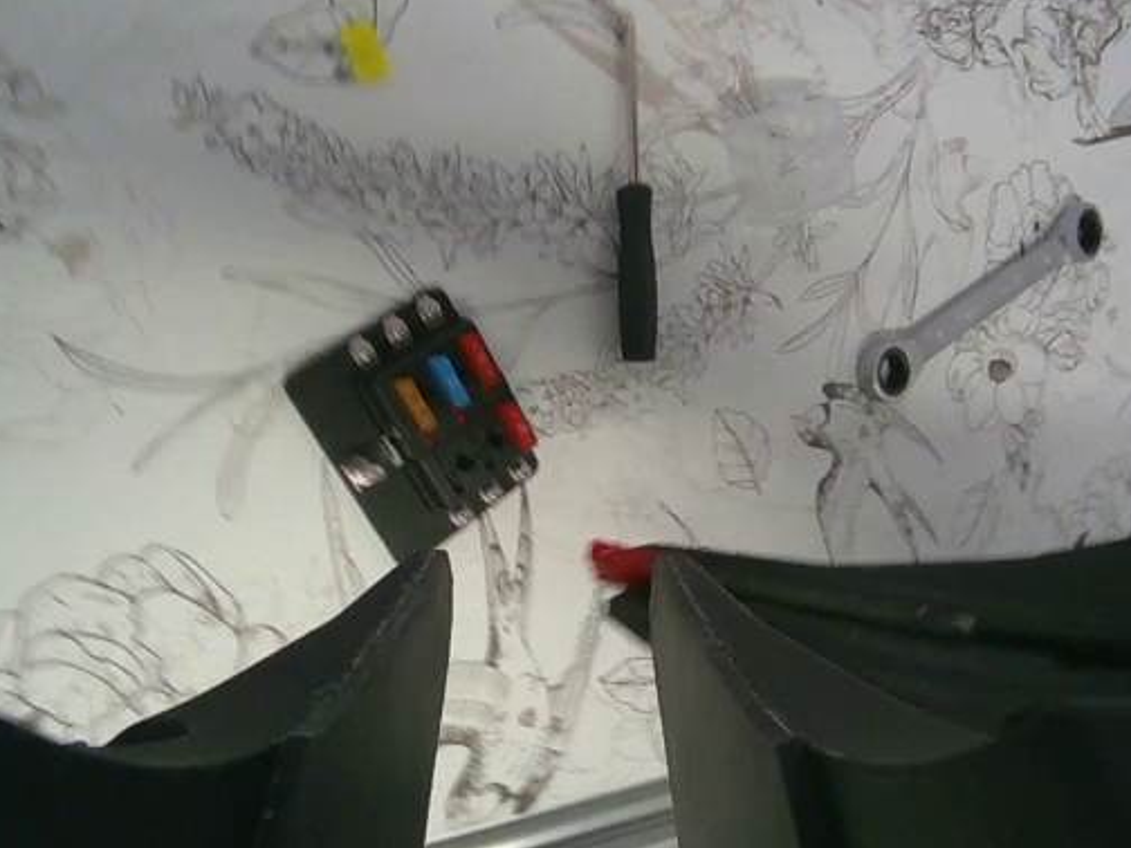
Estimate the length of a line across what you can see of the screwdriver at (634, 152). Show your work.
True size ≈ 14.7 cm
Edges: (632, 16), (638, 359)
Size in the image = √((638 - 632)² + (359 - 16)²) = 343 px
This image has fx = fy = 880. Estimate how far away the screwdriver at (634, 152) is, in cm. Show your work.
Distance = focal length × true size / size in the image = 880 × 14.7 / 343 = 37.7 cm
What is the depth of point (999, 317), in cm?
51.9
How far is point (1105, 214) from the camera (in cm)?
56.8
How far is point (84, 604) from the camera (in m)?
0.284
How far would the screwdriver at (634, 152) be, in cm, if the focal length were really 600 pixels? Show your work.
Distance = focal length × true size / size in the image = 600 × 14.7 / 343 = 25.7 cm
